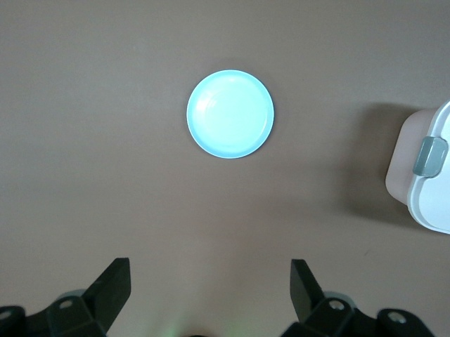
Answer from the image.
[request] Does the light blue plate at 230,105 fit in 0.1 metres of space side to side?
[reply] no
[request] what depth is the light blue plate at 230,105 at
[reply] 58.6 centimetres
